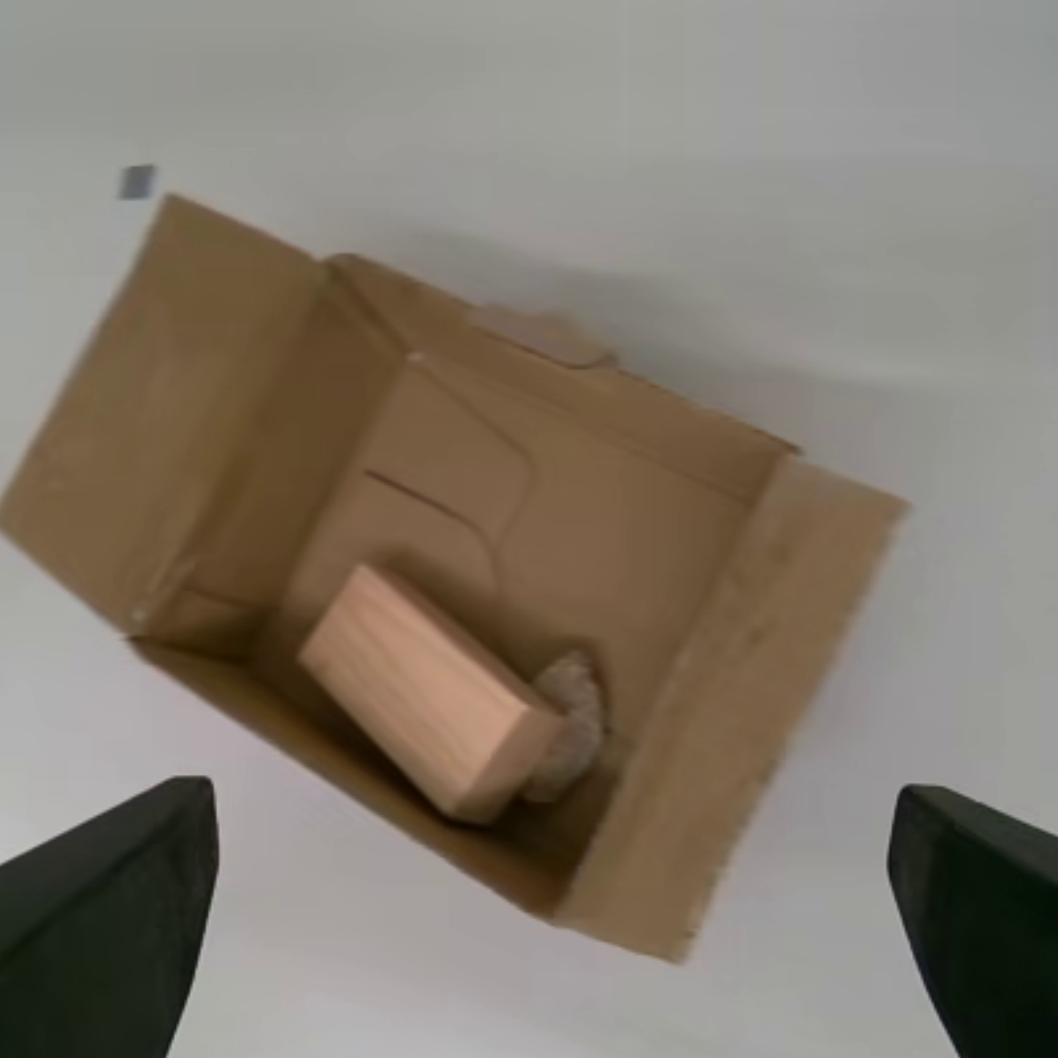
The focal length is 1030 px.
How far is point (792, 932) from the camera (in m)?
0.45
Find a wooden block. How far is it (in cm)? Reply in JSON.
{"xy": [452, 713], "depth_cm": 44.7}
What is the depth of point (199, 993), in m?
0.54
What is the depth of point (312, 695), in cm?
53.5
